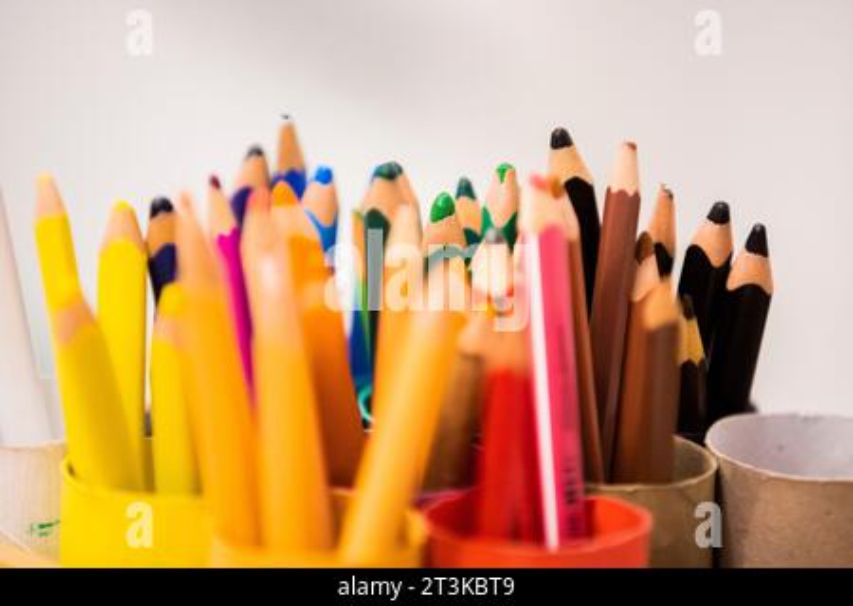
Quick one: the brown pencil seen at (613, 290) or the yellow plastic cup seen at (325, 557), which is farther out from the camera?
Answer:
the brown pencil
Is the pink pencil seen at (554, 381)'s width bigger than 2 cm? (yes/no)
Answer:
no
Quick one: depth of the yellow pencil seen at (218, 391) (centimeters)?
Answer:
32.8 cm
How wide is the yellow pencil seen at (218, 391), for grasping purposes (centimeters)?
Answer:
1.2 cm
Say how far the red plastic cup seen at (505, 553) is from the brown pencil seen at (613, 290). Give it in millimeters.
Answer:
107 mm
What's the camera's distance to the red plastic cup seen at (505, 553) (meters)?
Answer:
0.331 m
